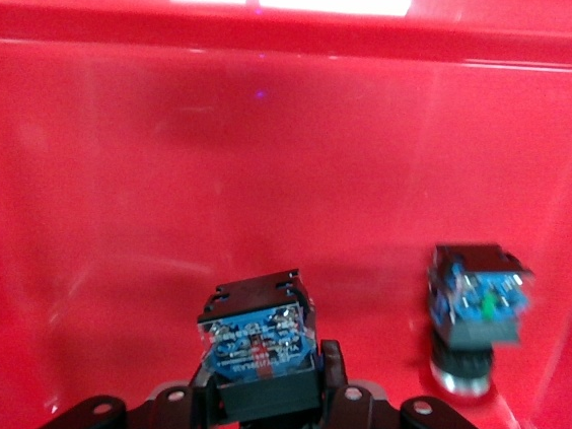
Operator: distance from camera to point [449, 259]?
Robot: 17.5 cm.
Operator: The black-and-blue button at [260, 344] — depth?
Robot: 12.4 cm.
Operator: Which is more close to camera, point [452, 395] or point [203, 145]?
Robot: Point [203, 145].
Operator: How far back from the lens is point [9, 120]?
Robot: 15.4 cm.
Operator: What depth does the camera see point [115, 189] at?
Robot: 16.8 cm.
